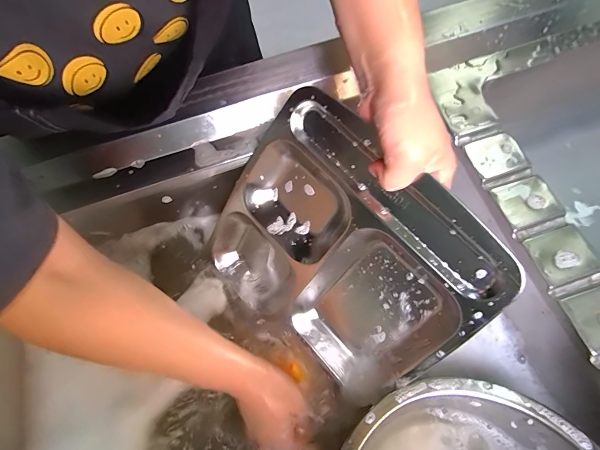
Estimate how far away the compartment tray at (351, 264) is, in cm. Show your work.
Edges: (262, 136), (467, 341)
Real size ≈ 29.4 cm
Size in pixels = √((467 - 262)² + (341 - 136)²) = 290 px
Focal length ≈ 340 px
Distance = focal length · real size / size in pixels = 340 · 29.4 / 290 = 34.5 cm
